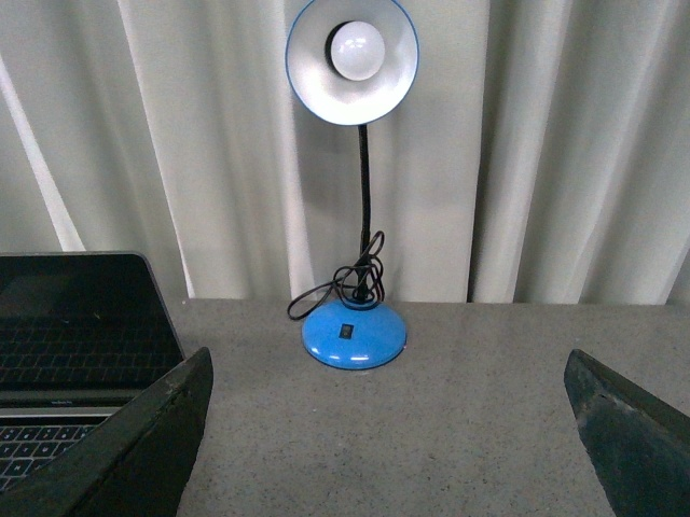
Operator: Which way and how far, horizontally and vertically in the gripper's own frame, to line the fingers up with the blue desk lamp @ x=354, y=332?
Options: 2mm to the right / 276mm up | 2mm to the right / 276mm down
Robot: 2mm to the right / 276mm down
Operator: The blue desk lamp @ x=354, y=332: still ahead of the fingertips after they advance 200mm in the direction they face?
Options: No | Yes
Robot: Yes
